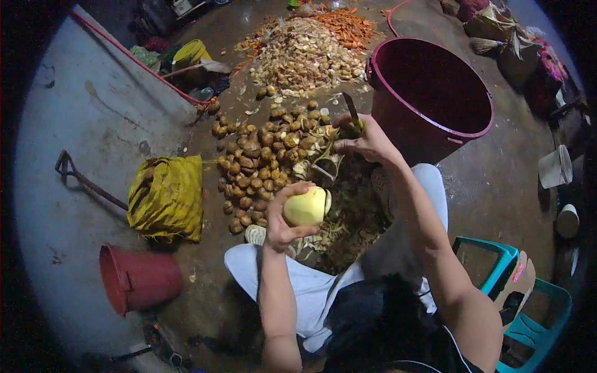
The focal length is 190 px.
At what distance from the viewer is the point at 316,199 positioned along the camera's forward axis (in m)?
0.317

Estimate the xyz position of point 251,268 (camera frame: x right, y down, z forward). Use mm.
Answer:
(-135, 205, 421)

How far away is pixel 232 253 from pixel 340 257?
0.550 metres

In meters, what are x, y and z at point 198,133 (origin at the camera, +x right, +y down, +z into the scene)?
(-0.790, -0.376, 1.202)

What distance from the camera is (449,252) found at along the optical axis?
262 millimetres

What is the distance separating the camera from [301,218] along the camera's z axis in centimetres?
32.0

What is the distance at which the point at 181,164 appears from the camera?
89.4 cm

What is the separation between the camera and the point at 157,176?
2.361 feet

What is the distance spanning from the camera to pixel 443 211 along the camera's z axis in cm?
38.0

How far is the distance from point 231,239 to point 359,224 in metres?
0.696

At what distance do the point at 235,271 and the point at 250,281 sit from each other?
0.047 meters

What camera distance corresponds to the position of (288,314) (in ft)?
1.174

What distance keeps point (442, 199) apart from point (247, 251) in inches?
20.08

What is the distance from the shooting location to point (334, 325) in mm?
394

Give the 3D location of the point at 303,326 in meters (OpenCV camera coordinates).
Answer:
(-0.007, 0.373, 0.400)

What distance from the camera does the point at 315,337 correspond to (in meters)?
0.395

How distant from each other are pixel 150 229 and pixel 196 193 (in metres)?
0.340
